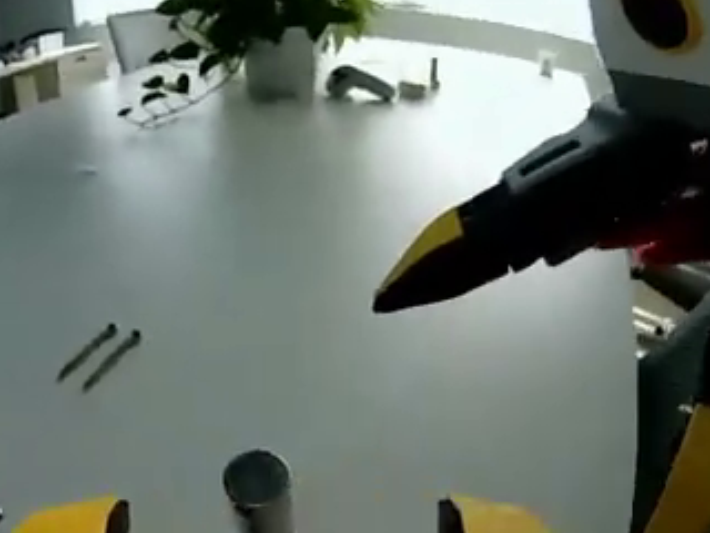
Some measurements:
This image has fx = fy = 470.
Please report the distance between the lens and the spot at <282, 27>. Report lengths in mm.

about 671 millimetres

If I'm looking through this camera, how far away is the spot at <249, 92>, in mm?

about 827 millimetres

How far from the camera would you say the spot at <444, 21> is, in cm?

about 212.2 centimetres

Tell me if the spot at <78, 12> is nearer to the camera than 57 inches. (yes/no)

no

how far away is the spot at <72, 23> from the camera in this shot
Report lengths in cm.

about 325.9 centimetres

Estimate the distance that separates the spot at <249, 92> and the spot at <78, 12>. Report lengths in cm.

about 382.6 centimetres

